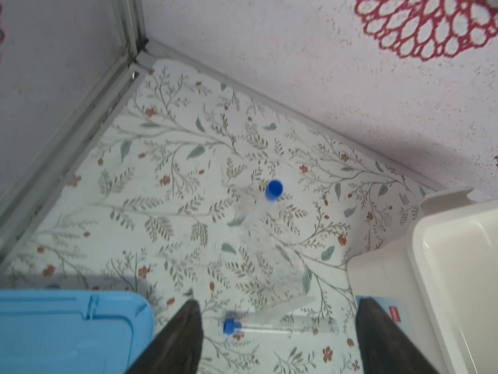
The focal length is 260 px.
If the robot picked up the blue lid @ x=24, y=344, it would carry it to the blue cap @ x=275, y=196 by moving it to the right in the frame.
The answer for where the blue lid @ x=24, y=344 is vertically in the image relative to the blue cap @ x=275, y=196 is down.
